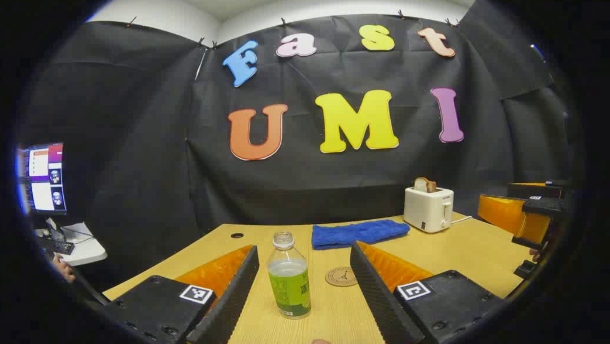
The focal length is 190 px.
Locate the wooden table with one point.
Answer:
[471, 254]

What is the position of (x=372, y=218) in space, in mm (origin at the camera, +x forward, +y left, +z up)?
(723, -287, -225)

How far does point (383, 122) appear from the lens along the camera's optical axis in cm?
68.9

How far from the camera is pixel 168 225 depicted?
0.627 meters

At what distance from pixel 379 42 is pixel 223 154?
1.014 metres

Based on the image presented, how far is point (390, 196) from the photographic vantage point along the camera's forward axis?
0.699 meters

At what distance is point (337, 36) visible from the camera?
712mm

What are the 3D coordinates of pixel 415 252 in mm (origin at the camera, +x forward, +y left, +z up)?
(400, -306, -254)

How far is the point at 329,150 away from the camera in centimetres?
71.8

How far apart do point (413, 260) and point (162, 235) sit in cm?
93.0

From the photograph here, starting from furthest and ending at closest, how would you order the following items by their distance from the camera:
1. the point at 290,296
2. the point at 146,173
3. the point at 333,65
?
the point at 333,65 > the point at 146,173 > the point at 290,296

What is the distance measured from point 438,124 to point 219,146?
1.009 meters

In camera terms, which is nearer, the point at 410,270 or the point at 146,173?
the point at 410,270

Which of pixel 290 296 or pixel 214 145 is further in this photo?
pixel 214 145

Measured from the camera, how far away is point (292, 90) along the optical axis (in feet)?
2.500

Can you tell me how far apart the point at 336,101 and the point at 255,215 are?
652 mm

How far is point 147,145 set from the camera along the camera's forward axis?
580 millimetres

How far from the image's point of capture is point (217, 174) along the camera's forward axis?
2.557 feet
